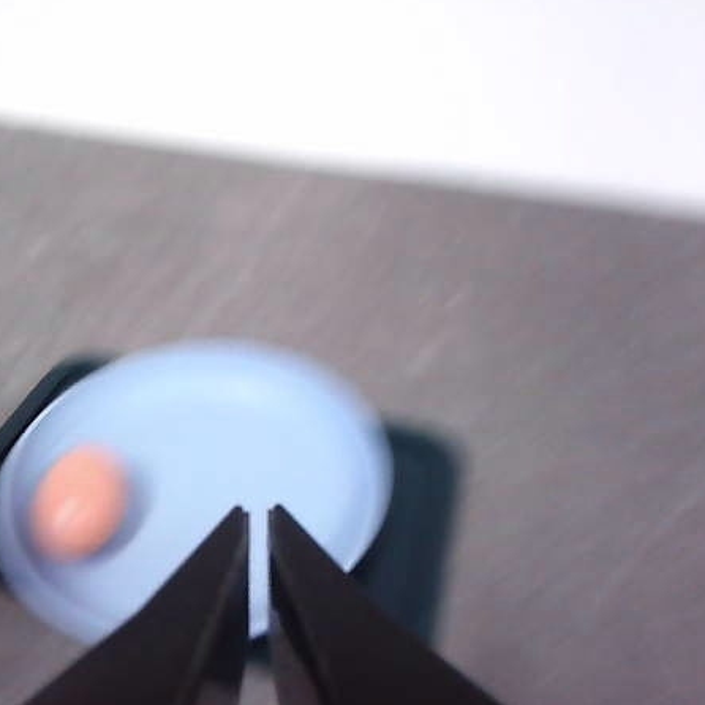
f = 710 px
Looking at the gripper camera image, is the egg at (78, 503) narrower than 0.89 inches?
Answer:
No.
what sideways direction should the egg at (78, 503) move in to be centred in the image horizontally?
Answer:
Right.
